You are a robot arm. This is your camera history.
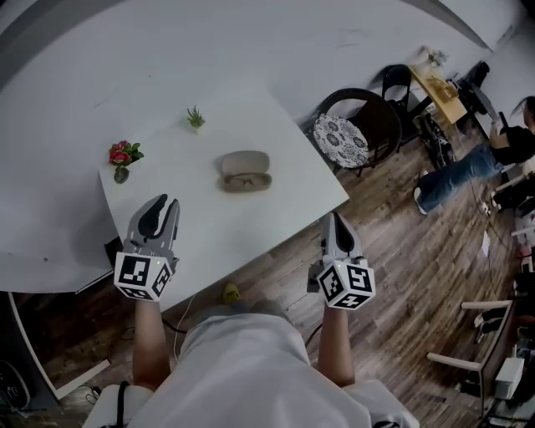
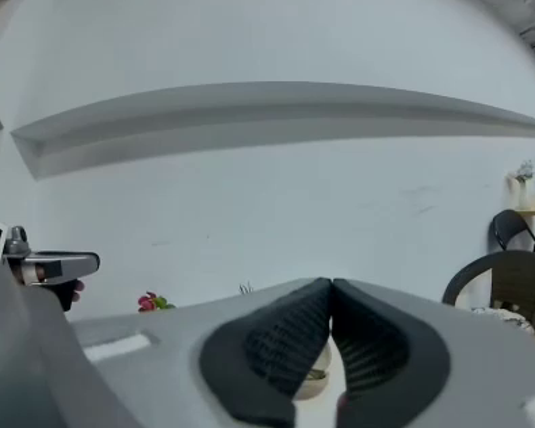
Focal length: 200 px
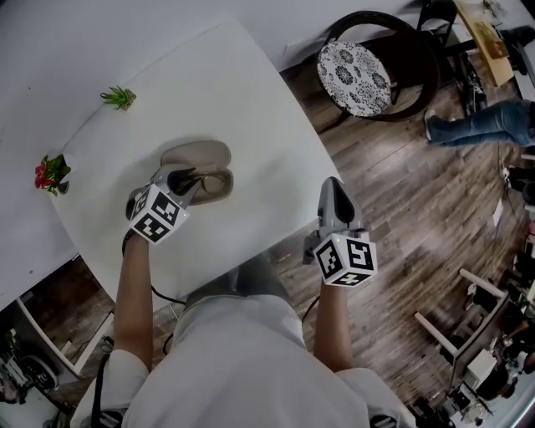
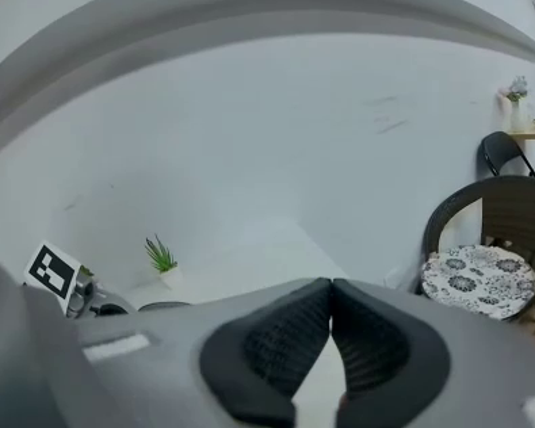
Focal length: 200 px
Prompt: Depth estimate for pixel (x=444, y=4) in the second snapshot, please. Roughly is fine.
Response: 615 mm

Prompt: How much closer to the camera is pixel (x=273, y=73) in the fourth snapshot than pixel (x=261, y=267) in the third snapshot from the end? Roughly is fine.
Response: 208 mm

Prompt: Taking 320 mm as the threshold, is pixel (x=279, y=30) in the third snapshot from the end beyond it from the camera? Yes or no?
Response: yes

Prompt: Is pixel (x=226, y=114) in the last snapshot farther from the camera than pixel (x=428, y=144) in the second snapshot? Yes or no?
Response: no

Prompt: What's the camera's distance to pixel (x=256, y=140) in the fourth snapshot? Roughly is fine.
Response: 564 mm

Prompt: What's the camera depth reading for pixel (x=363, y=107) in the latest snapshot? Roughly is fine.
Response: 567 mm

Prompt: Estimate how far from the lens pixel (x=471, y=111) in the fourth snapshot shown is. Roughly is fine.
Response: 613 mm

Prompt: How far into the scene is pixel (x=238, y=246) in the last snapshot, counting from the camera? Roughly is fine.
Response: 632 mm

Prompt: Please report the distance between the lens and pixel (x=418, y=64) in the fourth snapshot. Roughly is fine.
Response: 537 mm

